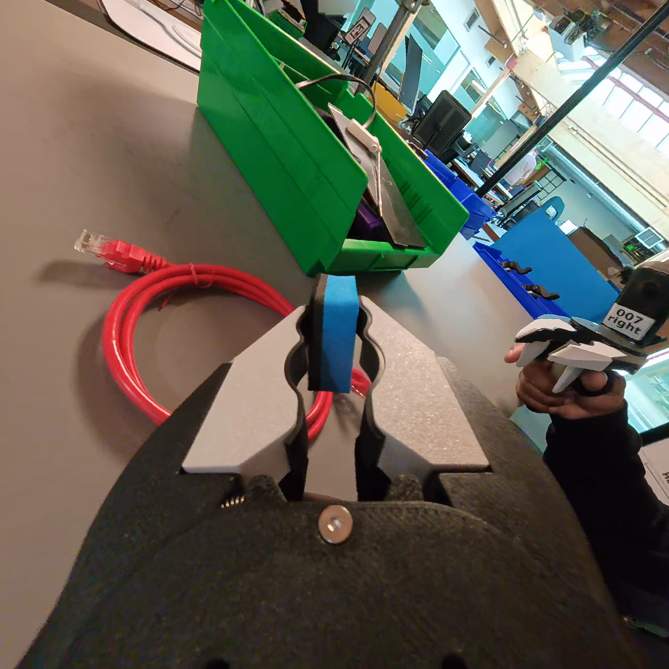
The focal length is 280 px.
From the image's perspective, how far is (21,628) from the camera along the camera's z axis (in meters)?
0.084

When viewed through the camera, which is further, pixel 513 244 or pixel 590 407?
pixel 513 244

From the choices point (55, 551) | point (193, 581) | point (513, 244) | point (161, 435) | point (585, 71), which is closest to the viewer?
point (193, 581)

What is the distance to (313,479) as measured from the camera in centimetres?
15.9

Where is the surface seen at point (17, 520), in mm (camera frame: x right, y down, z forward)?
(-107, 63, 95)

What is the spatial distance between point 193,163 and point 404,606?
329 mm

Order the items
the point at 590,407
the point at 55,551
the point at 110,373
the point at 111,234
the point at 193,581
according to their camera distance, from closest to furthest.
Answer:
the point at 193,581 < the point at 55,551 < the point at 110,373 < the point at 111,234 < the point at 590,407

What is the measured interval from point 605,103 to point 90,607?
7231 mm

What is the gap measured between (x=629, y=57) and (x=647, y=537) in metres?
6.636

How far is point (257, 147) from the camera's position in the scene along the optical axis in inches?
10.38

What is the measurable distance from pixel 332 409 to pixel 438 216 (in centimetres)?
28.9

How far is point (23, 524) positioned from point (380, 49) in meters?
0.963

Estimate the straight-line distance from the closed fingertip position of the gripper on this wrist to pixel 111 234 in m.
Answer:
0.148

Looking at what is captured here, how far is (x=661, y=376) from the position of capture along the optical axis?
389.7 centimetres

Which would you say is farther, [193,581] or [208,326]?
[208,326]

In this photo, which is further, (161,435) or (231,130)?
(231,130)

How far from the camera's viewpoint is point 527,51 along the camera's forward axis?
192.84 inches

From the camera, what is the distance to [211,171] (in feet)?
0.884

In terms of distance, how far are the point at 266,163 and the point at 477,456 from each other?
11.24 inches

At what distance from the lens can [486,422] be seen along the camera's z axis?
0.072 m

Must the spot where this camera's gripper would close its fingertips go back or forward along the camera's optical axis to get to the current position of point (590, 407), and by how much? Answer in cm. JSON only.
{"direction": "forward", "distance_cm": 16.2}

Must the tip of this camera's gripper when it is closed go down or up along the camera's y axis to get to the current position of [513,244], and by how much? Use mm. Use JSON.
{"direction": "up", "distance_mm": 274}

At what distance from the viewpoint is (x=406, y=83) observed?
7.934ft

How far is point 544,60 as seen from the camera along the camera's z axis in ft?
15.768

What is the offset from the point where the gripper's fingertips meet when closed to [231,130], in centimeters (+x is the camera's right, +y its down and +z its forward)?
(-10.5, -19.2, 13.5)

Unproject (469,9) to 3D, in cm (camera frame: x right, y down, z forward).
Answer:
(238.9, -572.7, 495.3)

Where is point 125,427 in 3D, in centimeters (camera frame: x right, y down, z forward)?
(-9.3, 4.1, 12.5)
